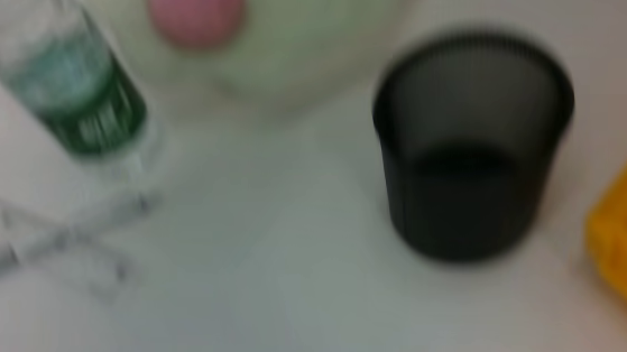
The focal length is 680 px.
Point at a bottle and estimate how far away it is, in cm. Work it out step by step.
Location: (34, 36)
Edges: (20, 101), (104, 39)
Span in pixels = sqrt((104 - 20)^2 + (101 - 39)^2) = 104 px
Real span ≈ 5.5 cm
Distance = focal length * real span / span in pixels = 680 * 5.5 / 104 = 36.0 cm
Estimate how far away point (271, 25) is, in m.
0.470
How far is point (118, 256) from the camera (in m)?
0.418
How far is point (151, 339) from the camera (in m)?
0.389
